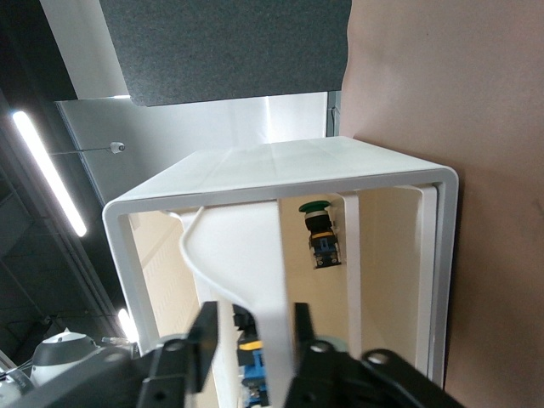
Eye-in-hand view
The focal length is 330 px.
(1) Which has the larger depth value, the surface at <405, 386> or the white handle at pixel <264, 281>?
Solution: My answer is the white handle at pixel <264, 281>.
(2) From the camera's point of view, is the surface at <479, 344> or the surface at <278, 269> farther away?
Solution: The surface at <479, 344>, I'd say.
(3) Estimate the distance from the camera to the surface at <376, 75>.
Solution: That's 0.453 meters.
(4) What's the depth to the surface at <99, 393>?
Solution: It's roughly 0.098 meters from the lens.
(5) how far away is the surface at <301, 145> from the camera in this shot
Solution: I'd say 0.500 meters.
